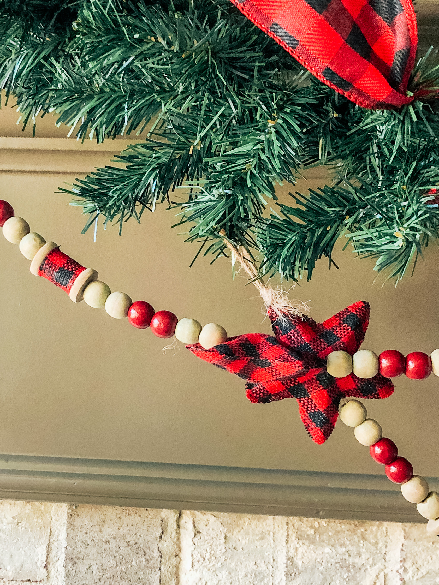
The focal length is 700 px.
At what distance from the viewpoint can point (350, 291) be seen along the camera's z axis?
68 centimetres

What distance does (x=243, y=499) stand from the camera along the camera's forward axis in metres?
0.68

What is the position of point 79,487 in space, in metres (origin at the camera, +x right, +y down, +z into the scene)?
(-0.14, 0.20, 0.69)

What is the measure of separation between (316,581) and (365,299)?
30 centimetres

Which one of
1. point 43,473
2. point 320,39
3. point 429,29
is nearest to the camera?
point 320,39

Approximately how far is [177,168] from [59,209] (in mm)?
291

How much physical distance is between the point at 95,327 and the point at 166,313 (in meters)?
0.28

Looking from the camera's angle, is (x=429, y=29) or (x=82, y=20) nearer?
(x=82, y=20)

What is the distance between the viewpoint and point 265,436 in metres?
0.69

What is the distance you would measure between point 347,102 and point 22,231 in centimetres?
22

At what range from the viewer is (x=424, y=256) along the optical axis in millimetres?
637

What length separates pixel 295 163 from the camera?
41cm

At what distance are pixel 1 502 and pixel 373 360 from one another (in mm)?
484

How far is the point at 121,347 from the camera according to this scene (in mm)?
698

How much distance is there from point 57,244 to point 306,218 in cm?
21

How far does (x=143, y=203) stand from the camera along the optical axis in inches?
17.6

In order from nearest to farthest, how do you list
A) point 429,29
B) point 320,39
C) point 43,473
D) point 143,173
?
point 320,39 < point 143,173 < point 429,29 < point 43,473

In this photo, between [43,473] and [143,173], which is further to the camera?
[43,473]

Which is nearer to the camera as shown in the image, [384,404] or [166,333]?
[166,333]

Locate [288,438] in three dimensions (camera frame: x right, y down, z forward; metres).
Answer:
(0.07, 0.14, 0.69)

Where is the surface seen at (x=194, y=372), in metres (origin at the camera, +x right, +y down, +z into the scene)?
(-0.03, 0.08, 0.69)

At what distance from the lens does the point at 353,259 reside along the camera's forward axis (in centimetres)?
68

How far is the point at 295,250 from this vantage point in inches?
16.6
